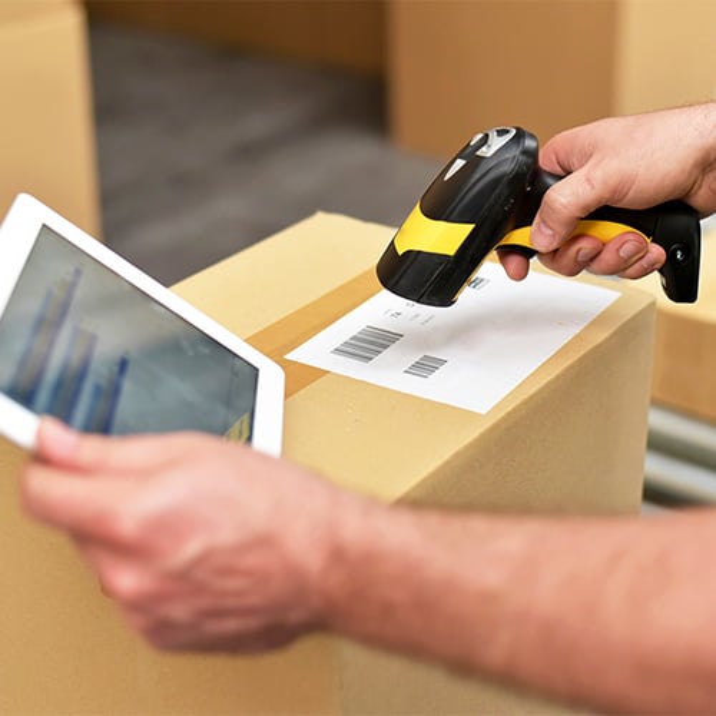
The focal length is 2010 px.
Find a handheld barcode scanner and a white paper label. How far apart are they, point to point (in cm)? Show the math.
Handheld barcode scanner: at (506, 219), depth ≈ 105.6 cm
White paper label: at (458, 337), depth ≈ 107.0 cm
Difference in the image plane ≈ 6.6 cm
Depth difference = 107.0 - 105.6 = 1.4 cm
Total distance = sqrt(difference in the image plane^2 + depth difference^2) = sqrt(6.6^2 + 1.4^2) = 6.7 cm
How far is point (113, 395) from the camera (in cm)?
90.3
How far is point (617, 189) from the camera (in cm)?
108.3
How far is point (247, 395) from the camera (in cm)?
98.8
